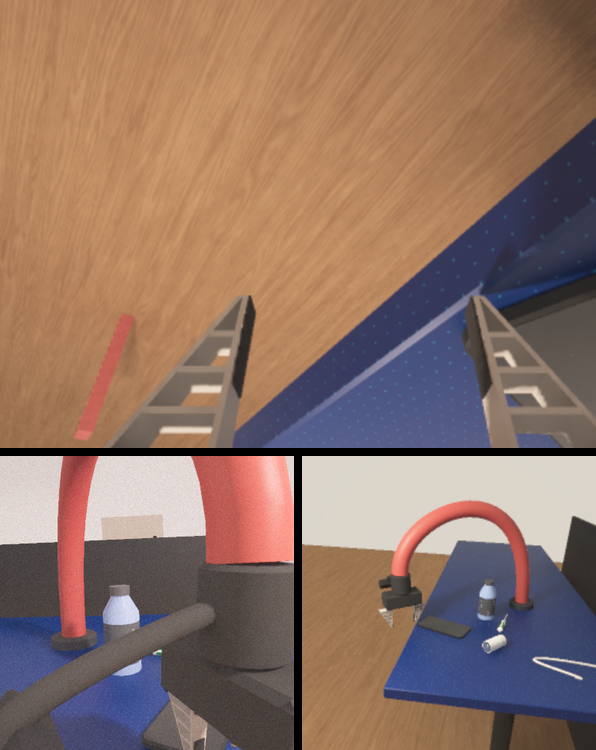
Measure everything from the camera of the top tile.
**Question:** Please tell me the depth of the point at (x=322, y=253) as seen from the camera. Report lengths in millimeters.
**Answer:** 1446mm

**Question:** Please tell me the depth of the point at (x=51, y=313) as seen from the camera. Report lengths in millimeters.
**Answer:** 1735mm

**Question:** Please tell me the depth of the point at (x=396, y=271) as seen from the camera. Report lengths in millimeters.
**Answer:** 1493mm

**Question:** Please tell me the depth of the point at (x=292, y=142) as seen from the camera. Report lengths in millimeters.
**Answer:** 1168mm

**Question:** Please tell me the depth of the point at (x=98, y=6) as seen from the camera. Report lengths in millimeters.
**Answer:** 986mm

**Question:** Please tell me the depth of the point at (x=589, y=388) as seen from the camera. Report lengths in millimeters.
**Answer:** 168mm

